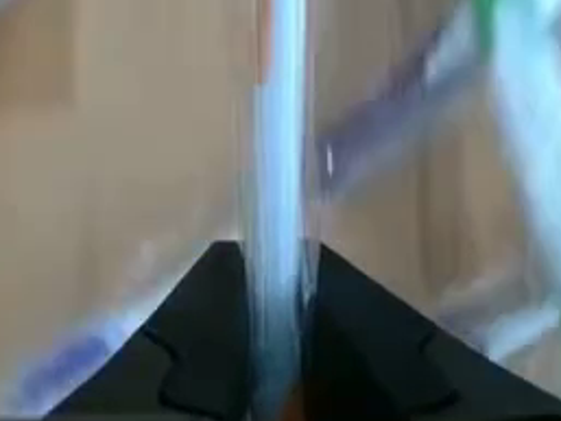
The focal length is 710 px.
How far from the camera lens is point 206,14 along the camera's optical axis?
17.2cm

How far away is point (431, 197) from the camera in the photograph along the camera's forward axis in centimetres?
15.6

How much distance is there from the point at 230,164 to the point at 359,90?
1.33 inches

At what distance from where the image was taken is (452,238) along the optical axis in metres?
0.15

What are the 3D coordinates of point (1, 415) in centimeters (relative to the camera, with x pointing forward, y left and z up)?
(15.8, 6.3, -4.6)

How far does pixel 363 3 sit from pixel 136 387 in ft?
0.41

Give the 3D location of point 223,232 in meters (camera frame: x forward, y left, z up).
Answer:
(0.162, 0.013, -0.005)

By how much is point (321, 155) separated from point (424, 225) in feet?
0.09

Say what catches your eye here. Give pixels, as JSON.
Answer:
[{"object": "orange-and-white toothbrush", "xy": [282, 35]}]

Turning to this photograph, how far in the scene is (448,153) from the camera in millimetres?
156

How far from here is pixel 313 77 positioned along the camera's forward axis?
16.4 cm

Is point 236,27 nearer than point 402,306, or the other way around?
point 402,306

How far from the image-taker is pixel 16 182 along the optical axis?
0.17 metres

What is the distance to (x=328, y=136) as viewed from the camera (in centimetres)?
15.6

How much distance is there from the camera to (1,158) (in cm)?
17.6

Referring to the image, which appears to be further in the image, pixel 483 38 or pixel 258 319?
pixel 483 38

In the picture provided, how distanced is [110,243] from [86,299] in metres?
0.01
